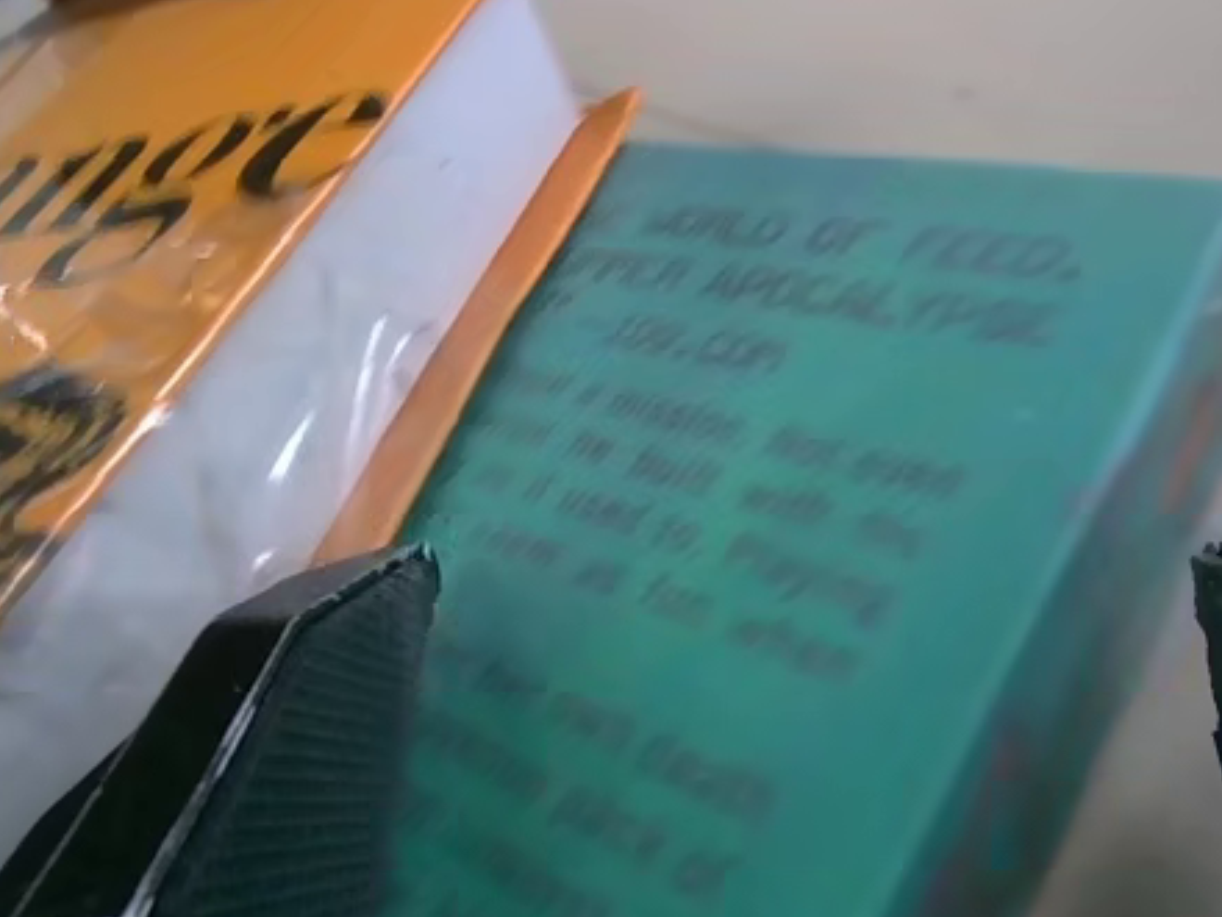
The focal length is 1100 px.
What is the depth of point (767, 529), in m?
0.095
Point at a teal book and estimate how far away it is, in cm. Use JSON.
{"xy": [809, 509], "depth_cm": 9.5}
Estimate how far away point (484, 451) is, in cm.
11.7
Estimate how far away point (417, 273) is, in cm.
12.6
